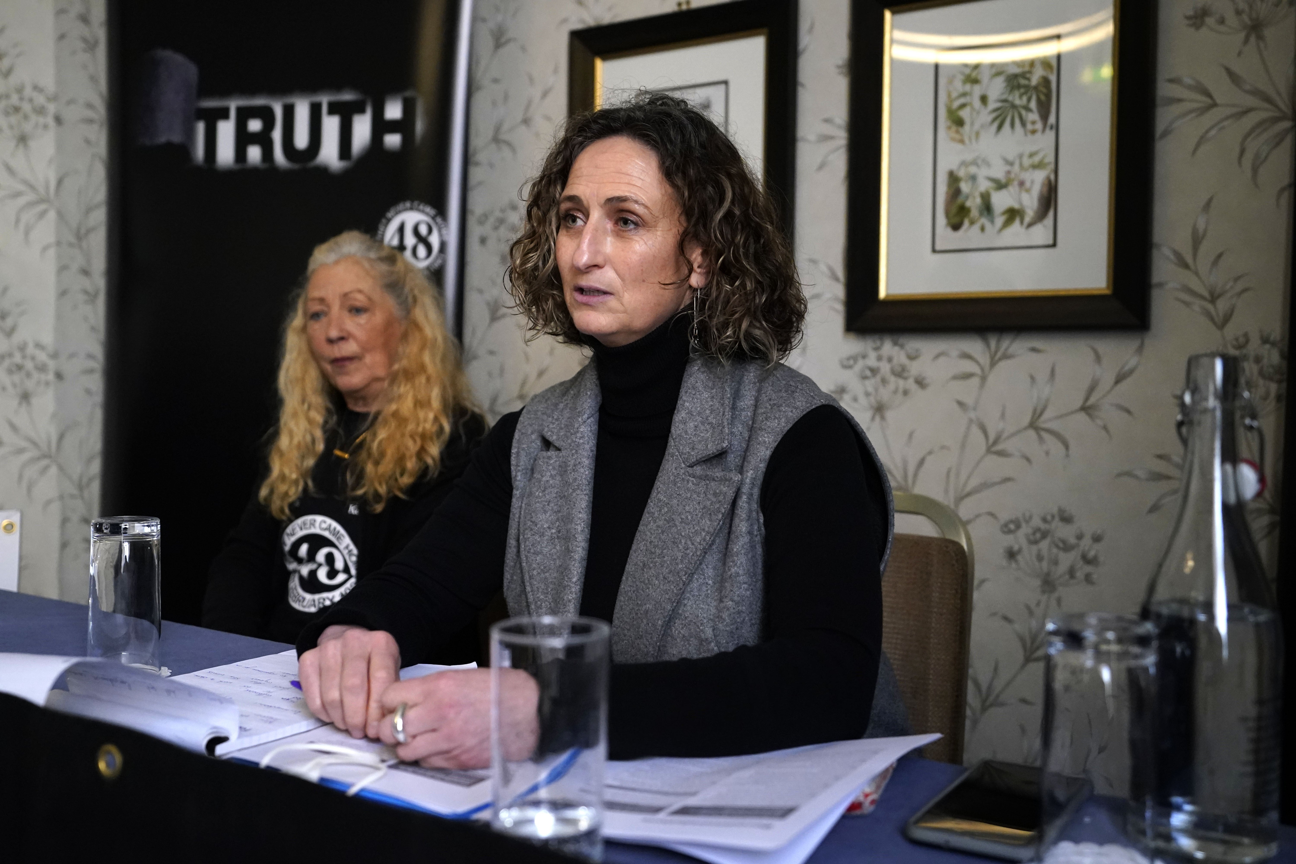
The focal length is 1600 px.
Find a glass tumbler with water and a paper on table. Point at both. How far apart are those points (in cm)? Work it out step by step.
Glass tumbler with water: pixel (126, 590), depth: about 139.2 cm
Paper on table: pixel (743, 794), depth: about 106.7 cm
Difference in the image plane: about 52.9 cm
Depth difference = 139.2 - 106.7 = 32.5 cm
Distance = sqrt(difference in the image plane^2 + depth difference^2) = sqrt(52.9^2 + 32.5^2) = 62.1 cm
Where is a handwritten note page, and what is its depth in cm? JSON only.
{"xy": [259, 697], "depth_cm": 129.0}
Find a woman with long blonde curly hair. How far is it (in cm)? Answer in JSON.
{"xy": [346, 444], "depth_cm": 230.0}
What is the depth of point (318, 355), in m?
2.35
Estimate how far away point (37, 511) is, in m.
2.93
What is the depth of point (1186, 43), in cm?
191.6
